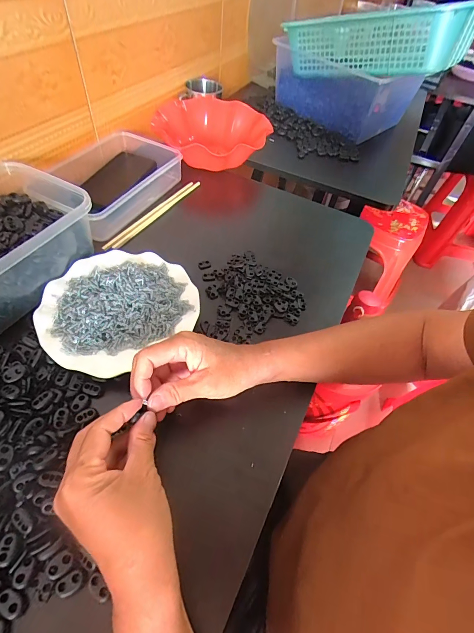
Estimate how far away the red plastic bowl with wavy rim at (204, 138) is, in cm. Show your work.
Endpoints: (151, 122), (265, 143)
Real size ≈ 24.2 cm
Apparent size = √((265 - 151)² + (143 - 122)²) = 116 px
Focal length ≈ 330 px
Depth = focal length × real size / apparent size = 330 × 24.2 / 116 = 68.8 cm
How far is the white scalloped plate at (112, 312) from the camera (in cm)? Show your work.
Endpoints: (32, 315), (199, 313)
Real size ≈ 20.8 cm
Apparent size = √((199 - 32)² + (315 - 313)²) = 167 px
Depth = focal length × real size / apparent size = 330 × 20.8 / 167 = 41.1 cm
